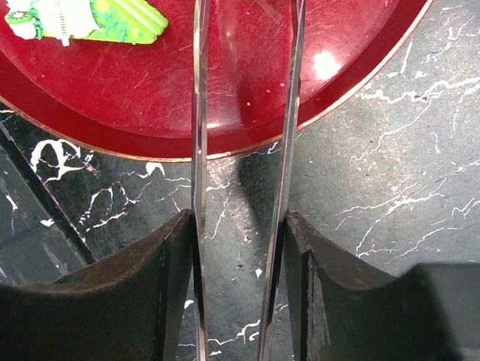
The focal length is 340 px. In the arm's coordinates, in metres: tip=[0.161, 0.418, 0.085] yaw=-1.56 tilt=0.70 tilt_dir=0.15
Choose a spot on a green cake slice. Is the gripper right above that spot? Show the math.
Green cake slice: at (102, 12)
Where the gripper would land: (254, 185)
Gap right in the image: about -0.070 m
Gap up in the image: about 0.093 m
Image right, in the arm's axes = (cos(yaw), sin(yaw)) = (cos(-1.56), sin(-1.56)) = (0.011, -1.000)
Image up, in the arm's axes = (-sin(yaw), cos(yaw)) = (1.000, 0.011)
Move = gap right * image right + gap up * image up = -0.070 * (0.011, -1.000) + 0.093 * (1.000, 0.011) = (0.092, 0.071) m
Goal = tip + move = (0.161, 0.418) + (0.092, 0.071) = (0.253, 0.489) m
Distance to move = sqrt(0.092^2 + 0.071^2) = 0.116 m
Lined up (within 0.02 m)? 0.116 >= 0.02, so no
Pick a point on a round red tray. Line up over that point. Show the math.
Round red tray: at (99, 91)
Where the gripper would land: (254, 185)
Gap right in the image: about -0.094 m
Gap up in the image: about 0.059 m
Image right, in the arm's axes = (cos(yaw), sin(yaw)) = (cos(-1.56), sin(-1.56)) = (0.011, -1.000)
Image up, in the arm's axes = (-sin(yaw), cos(yaw)) = (1.000, 0.011)
Move = gap right * image right + gap up * image up = -0.094 * (0.011, -1.000) + 0.059 * (1.000, 0.011) = (0.058, 0.095) m
Goal = tip + move = (0.161, 0.418) + (0.058, 0.095) = (0.219, 0.513) m
Distance to move = sqrt(0.058^2 + 0.095^2) = 0.111 m
Lined up already (within 0.02 m)? 0.111 >= 0.02, so no
